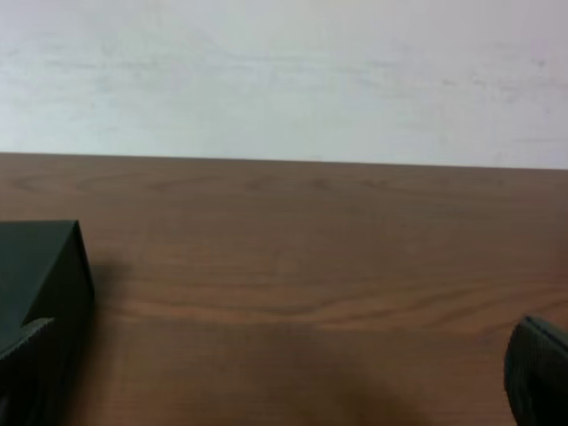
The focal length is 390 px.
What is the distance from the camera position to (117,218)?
43.7 centimetres

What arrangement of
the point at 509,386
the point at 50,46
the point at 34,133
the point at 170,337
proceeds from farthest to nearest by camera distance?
the point at 34,133, the point at 50,46, the point at 170,337, the point at 509,386

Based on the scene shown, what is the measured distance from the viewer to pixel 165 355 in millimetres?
283

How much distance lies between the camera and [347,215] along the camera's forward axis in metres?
0.485

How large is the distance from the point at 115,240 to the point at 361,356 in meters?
0.273

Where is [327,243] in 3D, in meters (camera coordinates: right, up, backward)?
(0.046, -0.033, -0.431)

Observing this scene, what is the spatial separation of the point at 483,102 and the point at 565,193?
0.172m

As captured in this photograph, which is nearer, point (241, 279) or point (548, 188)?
point (241, 279)

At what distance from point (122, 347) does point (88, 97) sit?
1.386 ft

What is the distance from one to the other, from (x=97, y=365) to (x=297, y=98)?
44.2cm

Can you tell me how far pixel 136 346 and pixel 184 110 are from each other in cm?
38.7

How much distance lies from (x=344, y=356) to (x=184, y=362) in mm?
123

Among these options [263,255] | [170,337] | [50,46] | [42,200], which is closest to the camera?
[170,337]

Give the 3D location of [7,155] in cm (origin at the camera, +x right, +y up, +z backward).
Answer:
(-43.8, 9.1, -56.2)

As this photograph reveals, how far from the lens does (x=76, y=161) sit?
0.563 metres

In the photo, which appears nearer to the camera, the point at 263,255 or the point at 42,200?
the point at 263,255

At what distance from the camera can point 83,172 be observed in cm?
53.3

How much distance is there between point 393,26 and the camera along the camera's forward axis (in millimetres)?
532

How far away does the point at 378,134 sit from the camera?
60.8cm

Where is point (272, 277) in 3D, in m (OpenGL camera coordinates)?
(-0.012, -0.062, -0.373)

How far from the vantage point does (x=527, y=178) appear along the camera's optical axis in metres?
0.623

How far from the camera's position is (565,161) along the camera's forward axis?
25.50 inches

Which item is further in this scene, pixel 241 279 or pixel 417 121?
pixel 417 121
